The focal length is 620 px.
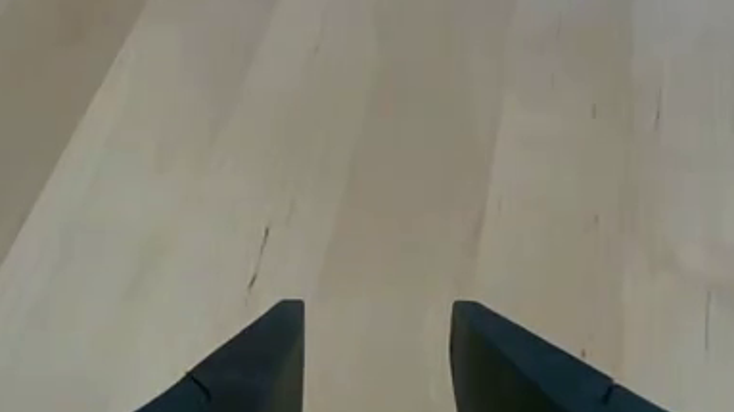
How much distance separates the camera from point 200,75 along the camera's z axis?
217 mm

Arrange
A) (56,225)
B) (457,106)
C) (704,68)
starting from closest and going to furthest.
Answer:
(56,225) < (457,106) < (704,68)

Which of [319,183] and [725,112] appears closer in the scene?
[319,183]

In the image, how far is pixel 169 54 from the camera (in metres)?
0.220

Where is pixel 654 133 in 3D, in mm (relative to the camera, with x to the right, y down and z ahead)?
(104, -26, 237)

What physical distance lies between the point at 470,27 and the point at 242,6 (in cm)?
8.9

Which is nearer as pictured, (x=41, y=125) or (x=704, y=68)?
(x=41, y=125)

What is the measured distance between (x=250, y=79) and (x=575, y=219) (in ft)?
0.399

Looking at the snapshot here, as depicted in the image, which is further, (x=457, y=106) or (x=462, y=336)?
(x=457, y=106)

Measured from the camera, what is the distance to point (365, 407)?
0.172m

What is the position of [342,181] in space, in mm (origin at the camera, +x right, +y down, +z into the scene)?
(-9, -8, 206)

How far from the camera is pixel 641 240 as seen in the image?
0.701ft

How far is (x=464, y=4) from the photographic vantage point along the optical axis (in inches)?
10.04

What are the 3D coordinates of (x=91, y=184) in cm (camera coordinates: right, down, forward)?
(-8.8, -0.7, 19.0)

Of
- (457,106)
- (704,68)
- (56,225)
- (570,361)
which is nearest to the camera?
(570,361)

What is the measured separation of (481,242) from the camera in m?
0.204

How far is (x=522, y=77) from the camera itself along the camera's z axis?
241mm

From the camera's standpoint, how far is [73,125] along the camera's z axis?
0.654ft

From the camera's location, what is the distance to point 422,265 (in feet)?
0.643

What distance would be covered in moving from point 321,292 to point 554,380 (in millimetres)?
114

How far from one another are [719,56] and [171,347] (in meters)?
0.238

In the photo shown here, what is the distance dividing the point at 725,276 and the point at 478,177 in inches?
3.37

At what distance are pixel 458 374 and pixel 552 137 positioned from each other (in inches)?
6.17
